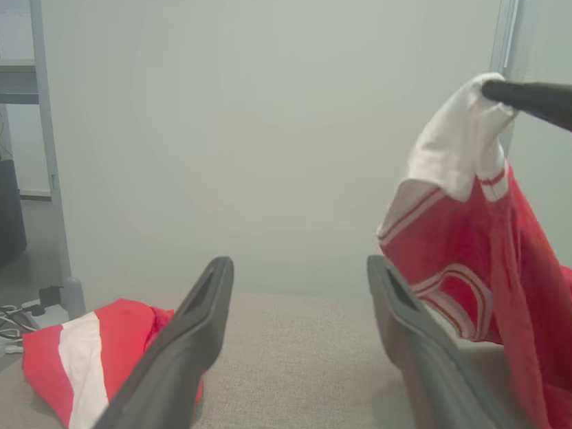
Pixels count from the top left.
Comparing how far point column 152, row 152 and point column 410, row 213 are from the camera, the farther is point column 152, row 152.
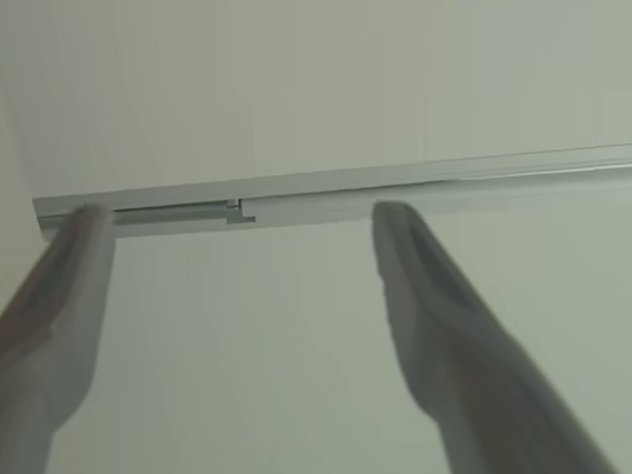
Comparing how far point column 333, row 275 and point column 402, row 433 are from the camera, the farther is point column 402, row 433.
